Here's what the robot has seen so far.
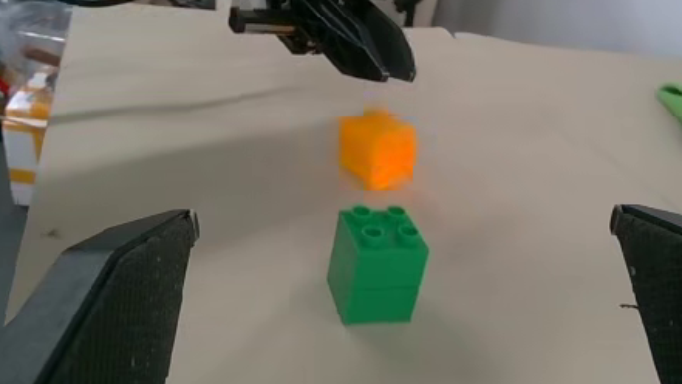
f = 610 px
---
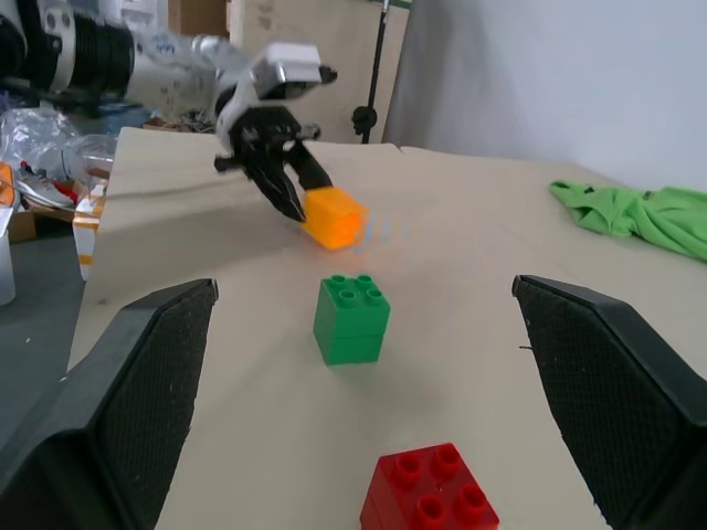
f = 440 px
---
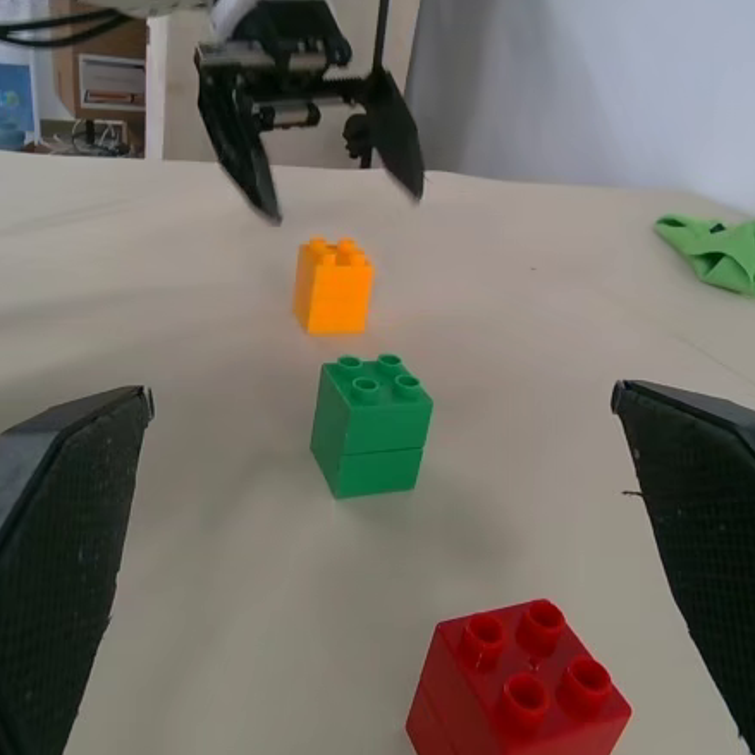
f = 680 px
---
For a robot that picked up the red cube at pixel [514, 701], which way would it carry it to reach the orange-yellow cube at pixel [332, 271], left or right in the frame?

Left.

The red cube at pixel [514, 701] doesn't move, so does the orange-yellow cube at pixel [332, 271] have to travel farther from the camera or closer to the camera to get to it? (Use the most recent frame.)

Closer.

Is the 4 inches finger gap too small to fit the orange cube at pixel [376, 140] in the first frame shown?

No.

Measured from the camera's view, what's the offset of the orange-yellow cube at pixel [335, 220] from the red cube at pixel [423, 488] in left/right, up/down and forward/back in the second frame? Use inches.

1.3 inches to the left / 4.3 inches up / 7.6 inches forward.

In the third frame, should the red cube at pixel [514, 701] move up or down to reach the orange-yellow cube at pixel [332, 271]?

Up.

